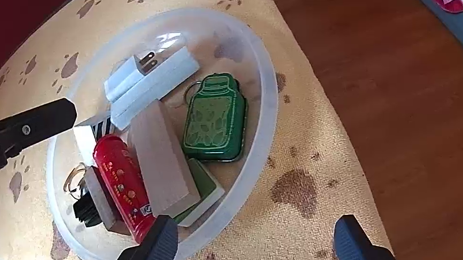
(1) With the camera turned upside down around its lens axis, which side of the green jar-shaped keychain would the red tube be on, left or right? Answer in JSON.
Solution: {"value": "right"}
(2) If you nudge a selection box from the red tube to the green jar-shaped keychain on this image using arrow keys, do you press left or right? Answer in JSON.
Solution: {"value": "right"}
